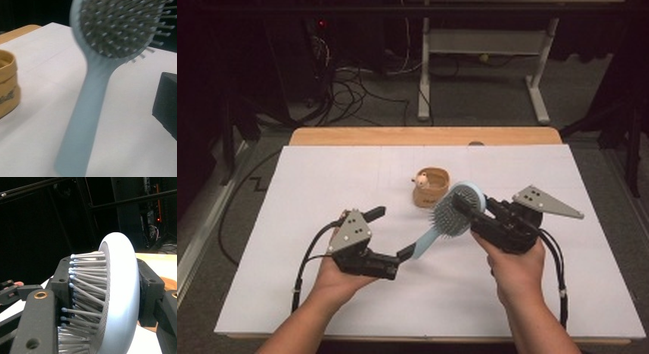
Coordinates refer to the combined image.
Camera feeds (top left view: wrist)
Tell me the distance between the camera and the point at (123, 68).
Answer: 42.3 centimetres.
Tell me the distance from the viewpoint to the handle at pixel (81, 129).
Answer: 15.7 centimetres.
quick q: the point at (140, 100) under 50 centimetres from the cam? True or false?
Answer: True.
